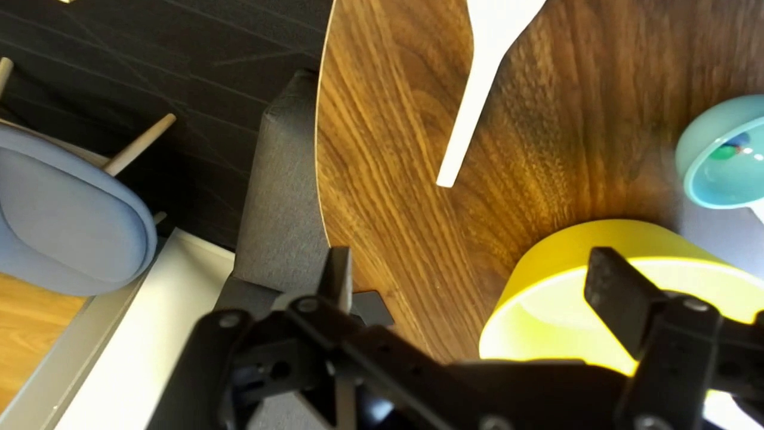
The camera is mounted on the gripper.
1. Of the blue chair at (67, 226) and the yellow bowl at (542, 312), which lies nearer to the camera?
the yellow bowl
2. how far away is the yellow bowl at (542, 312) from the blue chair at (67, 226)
154.9 centimetres
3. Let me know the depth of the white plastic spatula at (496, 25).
21.9 centimetres
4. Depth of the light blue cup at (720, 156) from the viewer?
23.8 centimetres
